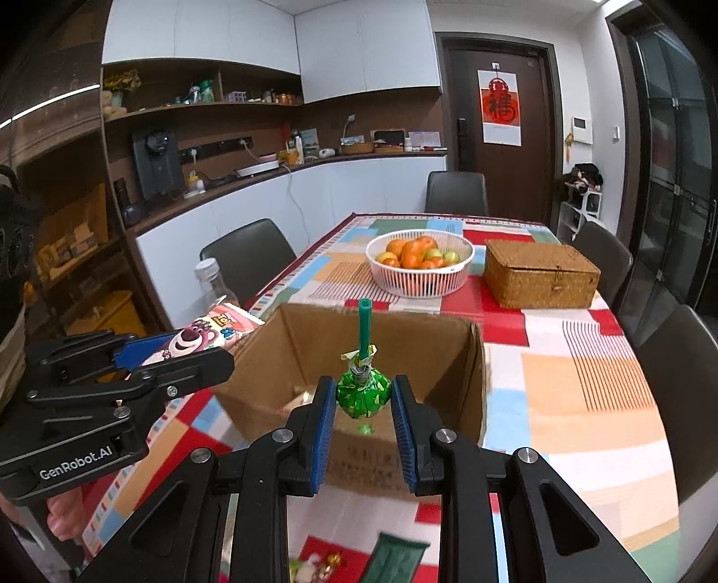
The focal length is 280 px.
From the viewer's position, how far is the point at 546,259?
481 millimetres

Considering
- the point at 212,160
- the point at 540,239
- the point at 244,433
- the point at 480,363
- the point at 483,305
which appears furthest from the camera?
the point at 212,160

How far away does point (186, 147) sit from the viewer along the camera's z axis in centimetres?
113.1

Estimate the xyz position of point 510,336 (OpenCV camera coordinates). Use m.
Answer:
(0.261, 0.048, 0.441)

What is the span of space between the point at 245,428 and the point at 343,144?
2.188 meters

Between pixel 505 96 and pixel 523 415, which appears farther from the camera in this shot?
pixel 505 96

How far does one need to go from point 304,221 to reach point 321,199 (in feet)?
0.968

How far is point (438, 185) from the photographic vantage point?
1538 millimetres

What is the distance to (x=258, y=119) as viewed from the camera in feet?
5.269

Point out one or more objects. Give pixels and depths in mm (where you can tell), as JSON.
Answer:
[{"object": "green foil lollipop", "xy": [363, 390], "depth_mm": 109}, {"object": "pack", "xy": [198, 339], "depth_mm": 124}, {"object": "green packet", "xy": [395, 556]}]

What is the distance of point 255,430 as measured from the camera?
22.6cm

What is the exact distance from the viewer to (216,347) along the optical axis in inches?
4.83

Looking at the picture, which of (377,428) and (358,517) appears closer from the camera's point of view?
(358,517)

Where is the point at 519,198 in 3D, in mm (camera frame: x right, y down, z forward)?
(1347, -947, 1974)

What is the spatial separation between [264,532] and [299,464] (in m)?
0.026

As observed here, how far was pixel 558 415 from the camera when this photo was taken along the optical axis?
0.292 metres

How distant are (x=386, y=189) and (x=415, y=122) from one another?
62.5 cm

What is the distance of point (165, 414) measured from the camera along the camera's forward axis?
35.4 centimetres
